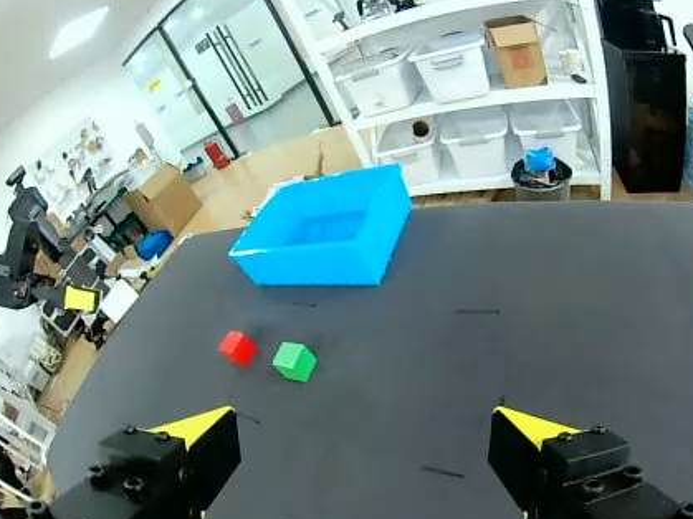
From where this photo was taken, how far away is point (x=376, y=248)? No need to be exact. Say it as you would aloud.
Forty-one centimetres
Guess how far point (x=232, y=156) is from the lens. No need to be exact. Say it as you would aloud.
Four hundred thirty-four centimetres
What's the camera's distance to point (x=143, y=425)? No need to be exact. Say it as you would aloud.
Forty-one centimetres
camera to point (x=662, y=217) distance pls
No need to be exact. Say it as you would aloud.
Twenty-nine centimetres
